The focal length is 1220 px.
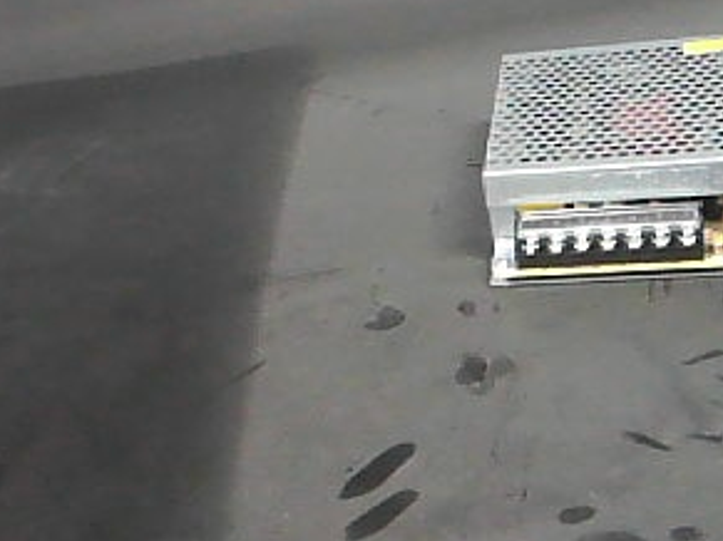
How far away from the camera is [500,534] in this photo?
358 mm

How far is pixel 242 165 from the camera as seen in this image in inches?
23.21

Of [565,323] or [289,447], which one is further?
[565,323]

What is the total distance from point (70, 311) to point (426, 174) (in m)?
0.17

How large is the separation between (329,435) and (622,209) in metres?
0.14

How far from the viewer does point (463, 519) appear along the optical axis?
14.41 inches

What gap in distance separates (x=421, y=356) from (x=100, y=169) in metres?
0.24

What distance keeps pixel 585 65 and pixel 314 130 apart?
0.15 m

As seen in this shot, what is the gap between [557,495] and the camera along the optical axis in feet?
1.21

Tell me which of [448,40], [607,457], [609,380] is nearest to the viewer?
[607,457]

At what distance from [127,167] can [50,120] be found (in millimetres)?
89

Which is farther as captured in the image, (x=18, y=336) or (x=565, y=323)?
(x=18, y=336)

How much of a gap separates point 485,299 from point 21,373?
0.18 m

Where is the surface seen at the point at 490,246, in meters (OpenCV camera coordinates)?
(0.051, -0.009, 0.490)

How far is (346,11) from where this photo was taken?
0.73m

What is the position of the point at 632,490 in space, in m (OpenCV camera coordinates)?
(0.081, 0.066, 0.364)

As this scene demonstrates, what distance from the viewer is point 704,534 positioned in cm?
34.5

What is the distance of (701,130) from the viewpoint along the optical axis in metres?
0.46

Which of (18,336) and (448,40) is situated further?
(448,40)

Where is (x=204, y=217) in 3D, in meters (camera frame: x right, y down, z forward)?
(-0.070, -0.024, 0.552)

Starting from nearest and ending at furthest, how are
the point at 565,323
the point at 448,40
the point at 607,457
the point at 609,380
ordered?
the point at 607,457, the point at 609,380, the point at 565,323, the point at 448,40

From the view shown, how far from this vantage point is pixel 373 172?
559mm

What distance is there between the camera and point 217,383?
0.45 metres
